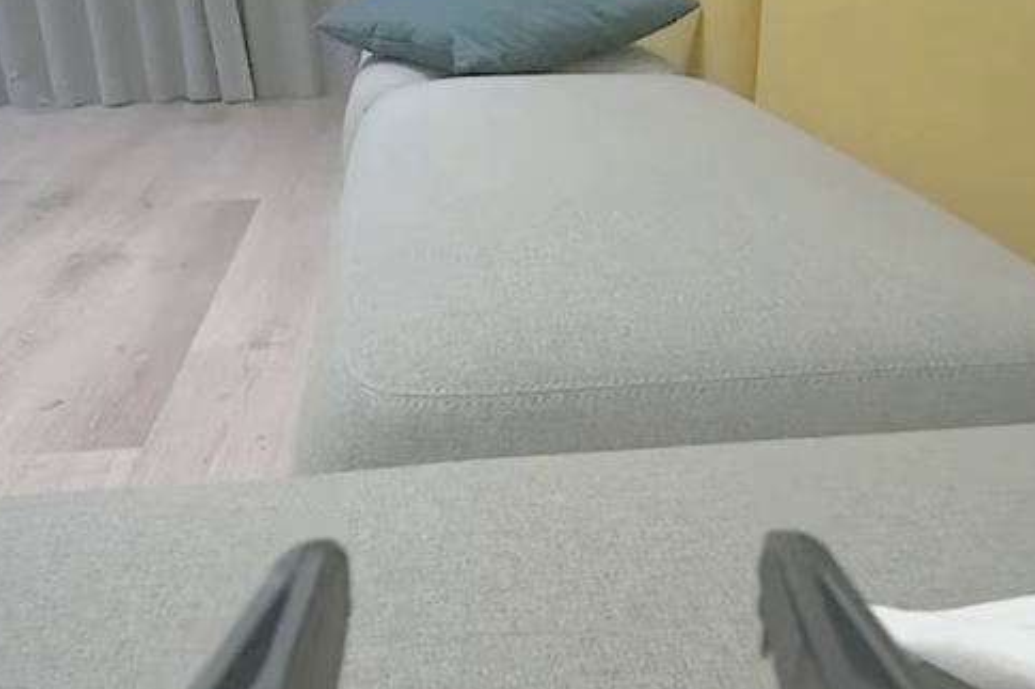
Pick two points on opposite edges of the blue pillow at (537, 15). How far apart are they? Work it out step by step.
Actual size ≈ 62.4 cm
Endpoints: (323, 15), (683, 15)
Size in pixels = 683 - 323 = 360 px
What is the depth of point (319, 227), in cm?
213.9
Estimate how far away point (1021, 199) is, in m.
0.89
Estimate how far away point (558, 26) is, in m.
1.63
